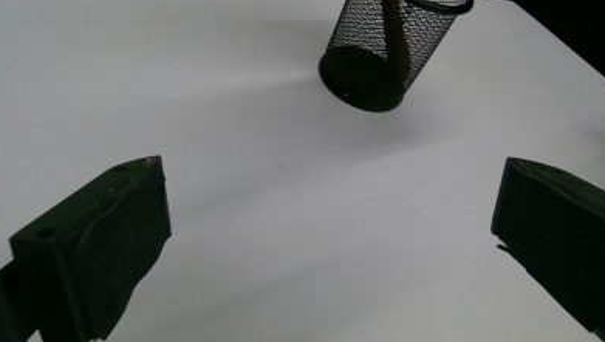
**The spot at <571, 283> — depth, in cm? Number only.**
7.0

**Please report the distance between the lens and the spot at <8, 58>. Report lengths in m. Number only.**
0.214

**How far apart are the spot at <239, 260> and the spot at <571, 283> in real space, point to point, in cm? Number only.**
14.7

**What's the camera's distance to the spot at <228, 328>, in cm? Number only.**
16.2

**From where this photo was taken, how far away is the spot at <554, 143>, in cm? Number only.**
34.3

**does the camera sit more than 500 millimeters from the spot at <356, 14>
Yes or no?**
no

